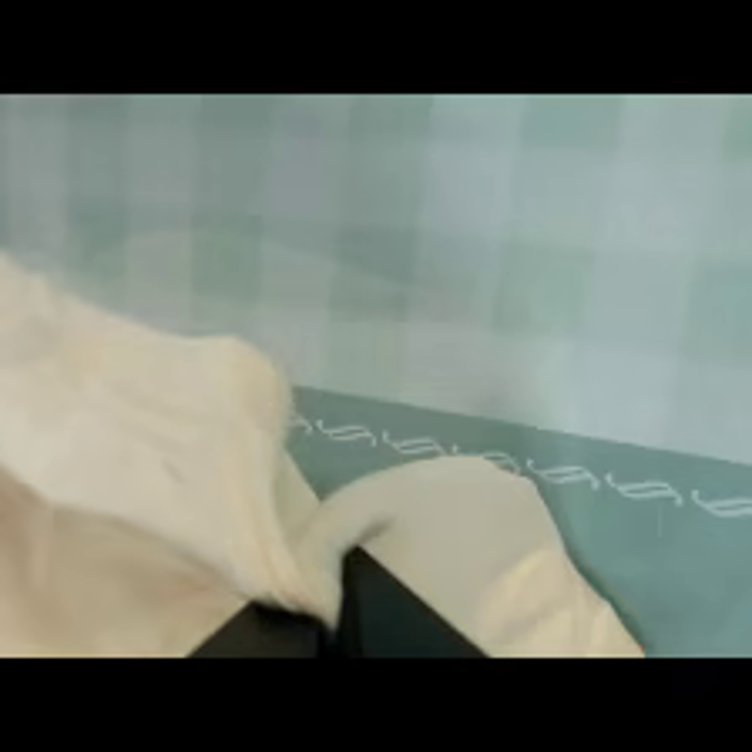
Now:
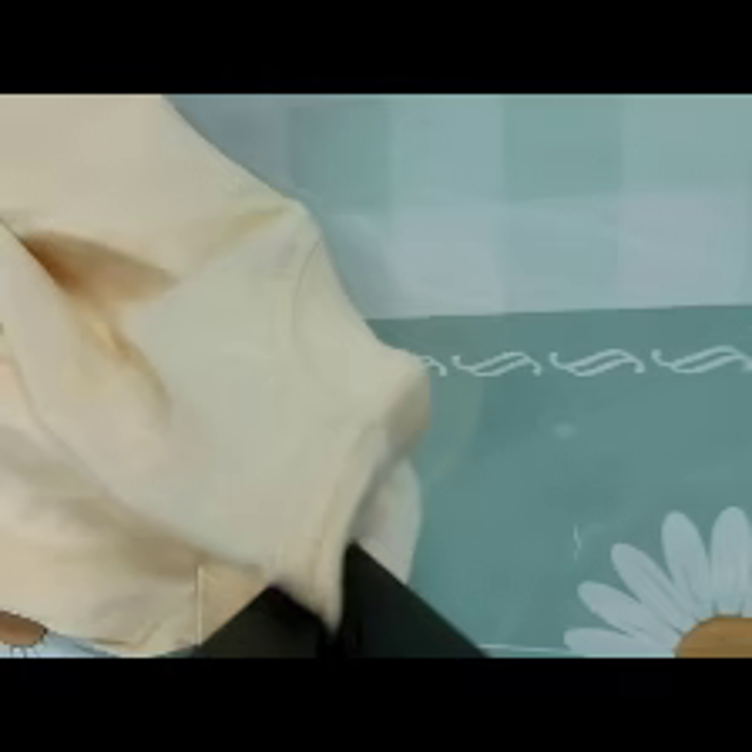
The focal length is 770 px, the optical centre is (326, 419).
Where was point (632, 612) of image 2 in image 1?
out of view
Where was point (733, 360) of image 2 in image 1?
out of view
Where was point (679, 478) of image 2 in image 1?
out of view
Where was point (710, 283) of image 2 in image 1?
out of view
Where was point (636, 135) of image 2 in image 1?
out of view
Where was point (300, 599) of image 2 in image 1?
on the gripper
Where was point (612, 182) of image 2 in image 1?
out of view
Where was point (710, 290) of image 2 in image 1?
out of view
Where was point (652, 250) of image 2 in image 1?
out of view
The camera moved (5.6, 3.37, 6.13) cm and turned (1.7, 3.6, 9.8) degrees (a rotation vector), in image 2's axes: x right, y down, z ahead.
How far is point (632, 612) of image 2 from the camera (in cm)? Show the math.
In image 1: out of view, so can't triangulate
Depth by eye ≈ 29.4 cm
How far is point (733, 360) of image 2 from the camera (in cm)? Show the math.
In image 1: out of view, so can't triangulate
Depth by eye ≈ 26.8 cm
